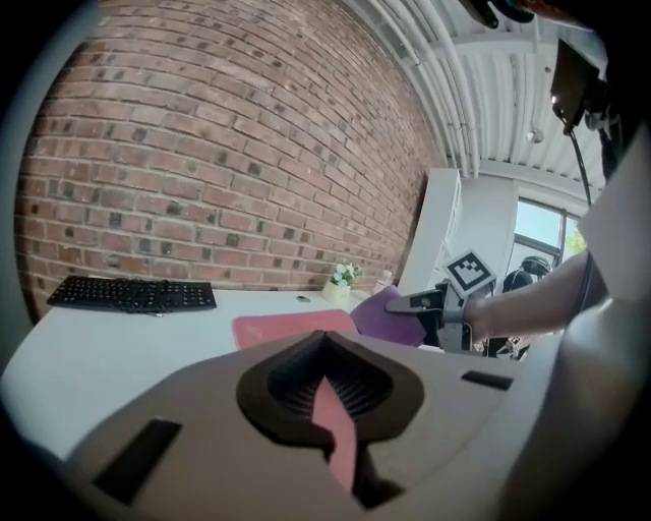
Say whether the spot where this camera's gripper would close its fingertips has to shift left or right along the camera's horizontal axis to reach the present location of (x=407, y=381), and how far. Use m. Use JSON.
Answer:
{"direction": "right", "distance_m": 0.026}

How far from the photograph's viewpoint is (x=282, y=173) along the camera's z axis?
47.9 cm

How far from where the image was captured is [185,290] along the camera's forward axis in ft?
1.05

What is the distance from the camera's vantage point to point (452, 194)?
1012 millimetres

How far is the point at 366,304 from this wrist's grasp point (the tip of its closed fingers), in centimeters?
22.4

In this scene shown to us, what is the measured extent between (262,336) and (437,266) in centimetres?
141.3

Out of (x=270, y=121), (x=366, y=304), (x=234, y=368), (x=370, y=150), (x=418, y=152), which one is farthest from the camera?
(x=418, y=152)

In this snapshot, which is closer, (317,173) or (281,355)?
(281,355)

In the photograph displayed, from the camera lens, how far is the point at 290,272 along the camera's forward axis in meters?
0.62

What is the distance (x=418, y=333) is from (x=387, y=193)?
0.90 metres

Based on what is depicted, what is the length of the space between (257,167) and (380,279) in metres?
0.69

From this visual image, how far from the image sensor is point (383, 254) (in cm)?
109.0

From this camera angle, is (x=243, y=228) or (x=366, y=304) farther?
(x=243, y=228)

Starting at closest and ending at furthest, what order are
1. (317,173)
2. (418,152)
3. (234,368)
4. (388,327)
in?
(234,368)
(388,327)
(317,173)
(418,152)

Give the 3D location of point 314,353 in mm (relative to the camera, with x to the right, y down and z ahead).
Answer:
(-6, 64, 92)

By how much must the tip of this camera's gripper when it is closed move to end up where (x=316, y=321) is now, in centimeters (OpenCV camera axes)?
(-2.8, 14.3, 34.5)

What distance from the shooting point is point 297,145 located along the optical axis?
0.47 metres

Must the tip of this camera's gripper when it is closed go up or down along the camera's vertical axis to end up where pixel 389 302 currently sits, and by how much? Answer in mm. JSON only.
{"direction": "down", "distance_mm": 35}

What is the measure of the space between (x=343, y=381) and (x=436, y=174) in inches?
66.09

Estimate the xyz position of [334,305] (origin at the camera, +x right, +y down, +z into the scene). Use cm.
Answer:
(4.4, 19.6, 60.8)

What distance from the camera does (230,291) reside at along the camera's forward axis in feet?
1.51

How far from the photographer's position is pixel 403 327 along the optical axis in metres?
0.25

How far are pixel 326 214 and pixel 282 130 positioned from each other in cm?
36.4

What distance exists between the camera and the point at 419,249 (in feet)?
3.94

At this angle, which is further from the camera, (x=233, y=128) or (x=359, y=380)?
(x=233, y=128)

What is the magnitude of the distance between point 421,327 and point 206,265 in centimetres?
57.5

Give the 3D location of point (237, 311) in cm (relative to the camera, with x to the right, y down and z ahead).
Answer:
(-23.4, 14.8, 37.4)
